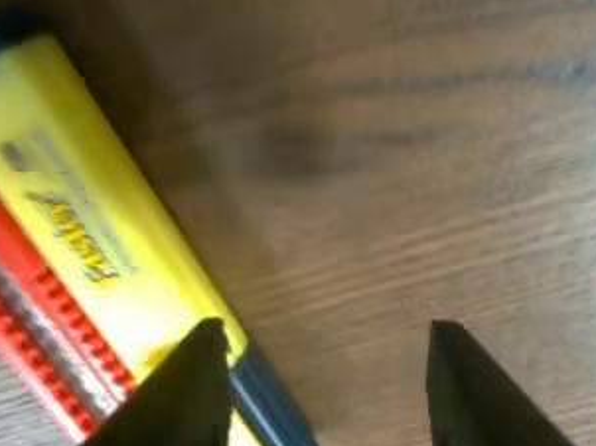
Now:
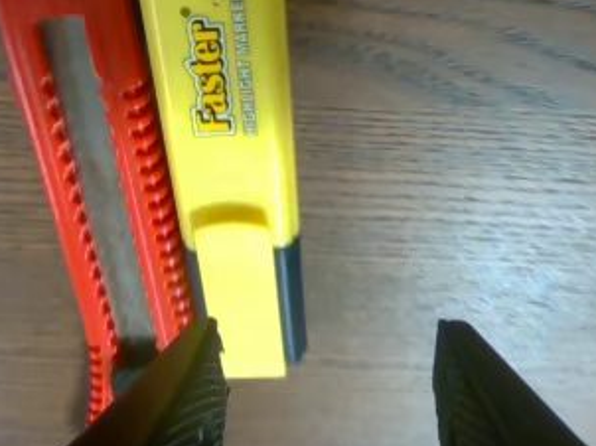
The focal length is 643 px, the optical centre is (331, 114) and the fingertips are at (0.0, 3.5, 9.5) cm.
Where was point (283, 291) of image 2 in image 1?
[251, 412]
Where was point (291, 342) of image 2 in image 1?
out of view
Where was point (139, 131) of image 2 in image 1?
[64, 305]
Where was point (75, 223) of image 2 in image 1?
[59, 400]
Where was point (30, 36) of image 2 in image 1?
out of view
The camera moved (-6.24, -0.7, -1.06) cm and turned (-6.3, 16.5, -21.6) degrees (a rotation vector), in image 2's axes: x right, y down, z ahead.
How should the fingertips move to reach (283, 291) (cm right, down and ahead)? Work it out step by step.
In image 1: (251, 412)
Lens distortion: small
With the camera's turn undone = (251, 412) rotated by (6.3, -16.5, 21.6) degrees = (-40, 269)
Shift in x = -40 - 283 = -323 px
Pixels from centre = -40 - 331 = -371 px
Depth = (focal length × move right - pixels from centre × move ahead) / shift = (643 × (-6.24) - (-371) × (-1.06)) / (-323) = (-4012.32 - 393.26) / (-323) = -4405.58 / (-323) = 13.6 cm
Right of the camera = (x - centre x) × depth / focal length = (283 - 331) × 13.6 / 643 = -1.0 cm
Down from the camera = (y - centre y) × depth / focal length = (291 - 114) × 13.6 / 643 = 3.7 cm
From the fingertips = (right, down, depth) - fingertips = (-1.0, 3.7, 13.6) - (0.0, 3.5, 9.5) = (-1.0, 0.2, 4.1) cm
Between the fingers? no
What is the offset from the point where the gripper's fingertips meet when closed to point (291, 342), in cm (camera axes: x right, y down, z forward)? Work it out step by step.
In image 1: out of view, so can't triangulate
Estimated depth ≈ 14.1 cm
Right of the camera = (x - centre x) × depth / focal length = (291 - 331) × 14.1 / 643 = -0.9 cm
Down from the camera = (y - centre y) × depth / focal length = (342 - 114) × 14.1 / 643 = 5.0 cm
From the fingertips = (right, down, depth) - fingertips = (-0.9, 5.0, 14.1) - (0.0, 3.5, 9.5) = (-0.9, 1.5, 4.6) cm
Between the fingers? no
